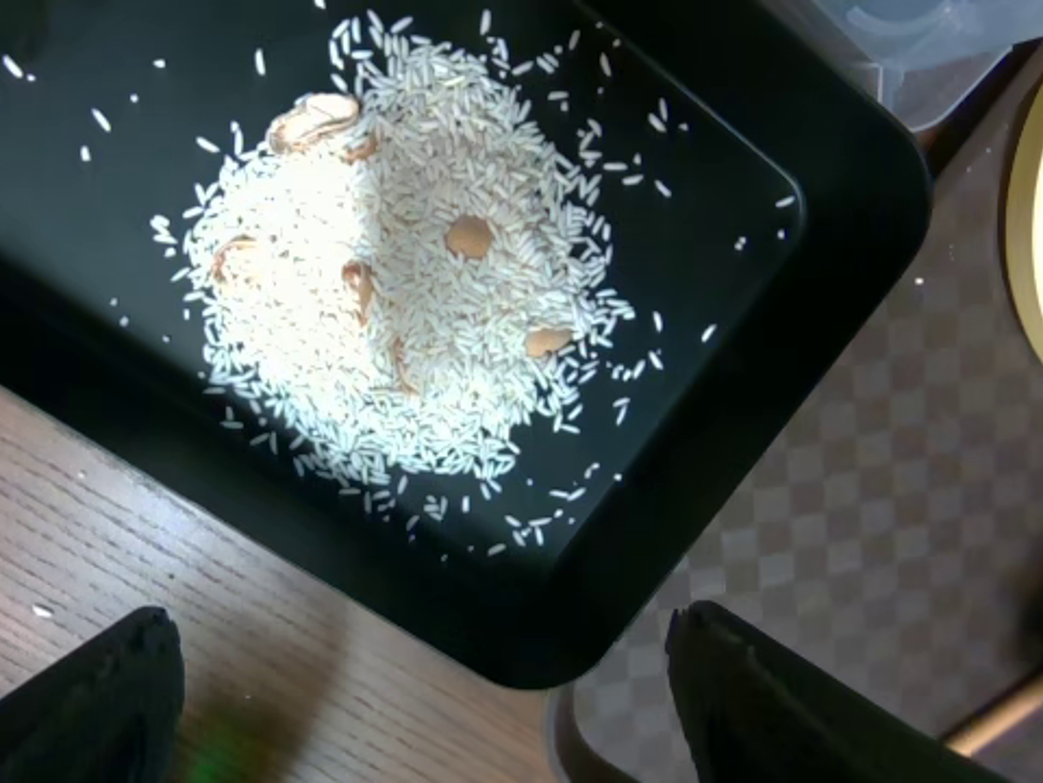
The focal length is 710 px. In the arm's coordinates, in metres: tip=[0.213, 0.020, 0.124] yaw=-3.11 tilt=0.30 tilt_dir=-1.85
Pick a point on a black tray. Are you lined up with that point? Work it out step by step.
Black tray: at (20, 220)
Going straight down, the gripper lands at: (379, 427)
Error right in the image ≈ -0.105 m
Error up in the image ≈ 0.062 m
Image right, in the arm's axes = (cos(yaw), sin(yaw)) = (cos(-3.11), sin(-3.11)) = (-1.000, -0.032)
Image up, in the arm's axes = (-sin(yaw), cos(yaw)) = (0.032, -1.000)
Move = error right × image right + error up × image up = -0.105 × (-1.000, -0.032) + 0.062 × (0.032, -1.000) = (0.107, -0.059) m
New position = tip + move = (0.213, 0.020) + (0.107, -0.059) = (0.320, -0.039) m
Length of the move = √(0.107² + (-0.059)²) = 0.122 m
Lined up (within 0.02 m)? 0.122 ≥ 0.02, so no
